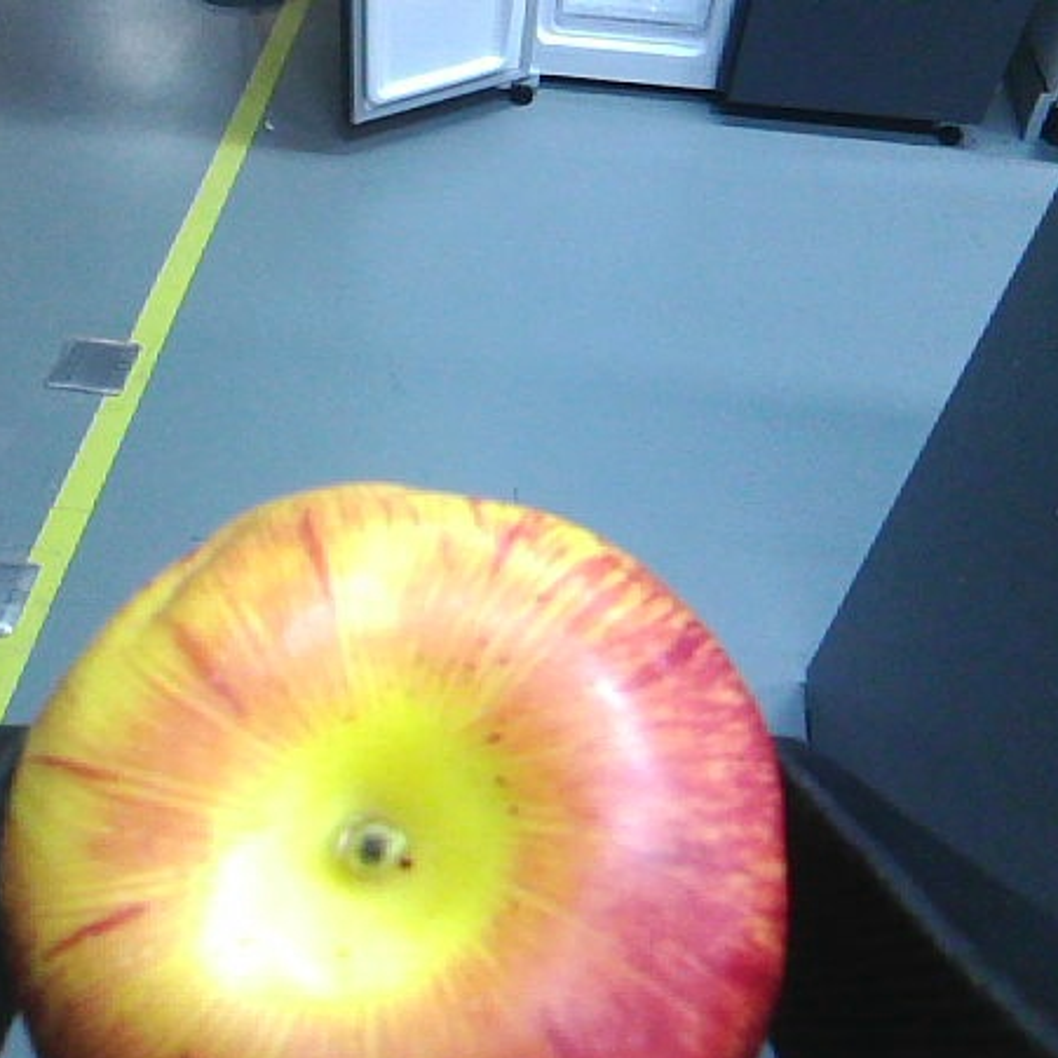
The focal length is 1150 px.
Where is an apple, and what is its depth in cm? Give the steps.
Position in the image: (392, 822)
Edges: (10, 804), (780, 804)
Size in pixels = 780 − 10 = 770 px
Real size ≈ 6.9 cm
Distance from the camera = focal length × real size / size in pixels = 1150 × 6.9 / 770 = 10.3 cm
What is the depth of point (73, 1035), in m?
0.10
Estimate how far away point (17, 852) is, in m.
0.10
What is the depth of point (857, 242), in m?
2.03
